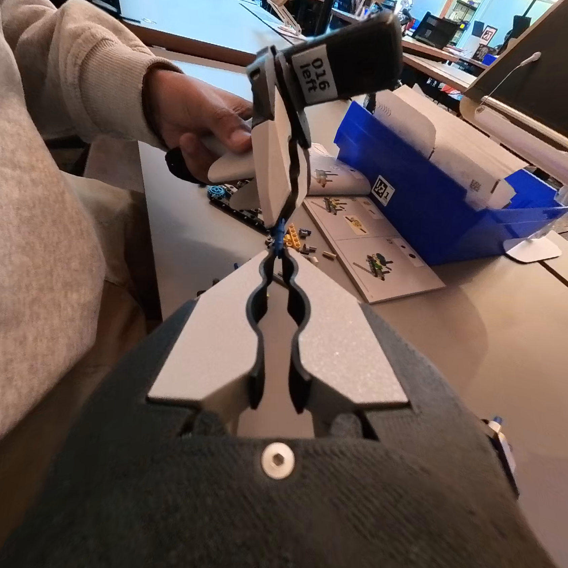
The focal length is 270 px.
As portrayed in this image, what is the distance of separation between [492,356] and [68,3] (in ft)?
1.628

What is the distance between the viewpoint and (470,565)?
4.1cm

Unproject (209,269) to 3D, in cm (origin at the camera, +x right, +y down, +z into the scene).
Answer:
(-7.4, -1.5, 26.5)

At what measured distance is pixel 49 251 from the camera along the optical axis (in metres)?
0.171

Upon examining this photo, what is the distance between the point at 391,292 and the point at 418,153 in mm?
183

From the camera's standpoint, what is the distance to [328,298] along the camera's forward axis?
0.318ft

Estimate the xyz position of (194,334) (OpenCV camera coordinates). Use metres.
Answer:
(-0.027, 0.015, 0.082)

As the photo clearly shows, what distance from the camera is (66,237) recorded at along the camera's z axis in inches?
7.17

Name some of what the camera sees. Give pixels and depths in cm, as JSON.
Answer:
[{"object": "blue bin", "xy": [446, 202], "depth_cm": 32.1}, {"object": "open instruction booklet", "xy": [369, 248], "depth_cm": 35.2}, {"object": "blue pin", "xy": [277, 238], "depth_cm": 14.9}, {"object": "grey sleeve", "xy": [72, 66], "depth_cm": 19.2}]

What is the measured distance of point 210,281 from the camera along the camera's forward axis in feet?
0.842

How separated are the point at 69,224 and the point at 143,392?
0.181 meters

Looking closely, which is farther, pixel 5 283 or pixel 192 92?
pixel 192 92

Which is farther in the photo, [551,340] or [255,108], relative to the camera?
[551,340]

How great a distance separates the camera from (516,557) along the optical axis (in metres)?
0.042

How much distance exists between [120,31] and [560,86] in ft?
1.808

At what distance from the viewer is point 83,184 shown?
0.340 metres

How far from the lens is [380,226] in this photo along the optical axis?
1.290ft

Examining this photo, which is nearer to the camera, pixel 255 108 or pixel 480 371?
pixel 255 108
